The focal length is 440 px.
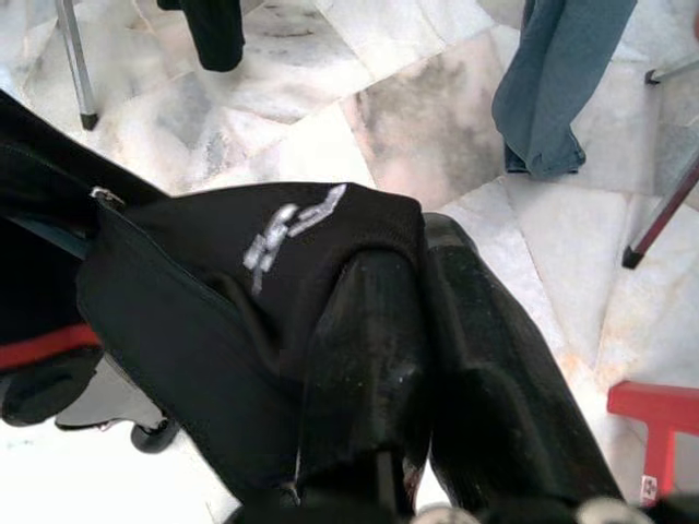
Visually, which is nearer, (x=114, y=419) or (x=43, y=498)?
(x=114, y=419)

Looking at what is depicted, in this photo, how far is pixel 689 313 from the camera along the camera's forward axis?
2.277 ft

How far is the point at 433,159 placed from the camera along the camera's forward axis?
2.638 feet

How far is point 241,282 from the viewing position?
110 mm

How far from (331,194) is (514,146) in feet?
2.06

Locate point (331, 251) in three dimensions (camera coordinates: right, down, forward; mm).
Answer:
(-3, -1, 77)

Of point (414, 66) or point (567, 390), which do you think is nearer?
point (567, 390)

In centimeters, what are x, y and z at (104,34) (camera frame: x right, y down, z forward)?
(-52.2, -46.9, 92.6)

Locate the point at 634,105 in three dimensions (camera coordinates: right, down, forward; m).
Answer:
(0.540, -0.285, 0.830)

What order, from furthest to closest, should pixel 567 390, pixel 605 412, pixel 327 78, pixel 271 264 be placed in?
pixel 327 78
pixel 605 412
pixel 271 264
pixel 567 390

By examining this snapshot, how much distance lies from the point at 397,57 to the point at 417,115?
5.53 inches

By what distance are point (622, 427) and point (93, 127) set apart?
1063 millimetres

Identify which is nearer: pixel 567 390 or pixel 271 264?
pixel 567 390

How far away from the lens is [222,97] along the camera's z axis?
34.29 inches

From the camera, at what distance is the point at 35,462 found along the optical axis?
2.233ft

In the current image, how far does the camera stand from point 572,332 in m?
0.70

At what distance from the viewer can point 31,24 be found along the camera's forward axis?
0.95 metres

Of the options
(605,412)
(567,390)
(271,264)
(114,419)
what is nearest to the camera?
(567,390)

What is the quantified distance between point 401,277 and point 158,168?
88.0 cm

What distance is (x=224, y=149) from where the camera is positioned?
2.775 feet

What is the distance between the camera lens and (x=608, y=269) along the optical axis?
72.4cm

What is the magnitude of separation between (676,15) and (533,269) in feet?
2.08

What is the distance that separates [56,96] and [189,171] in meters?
0.34
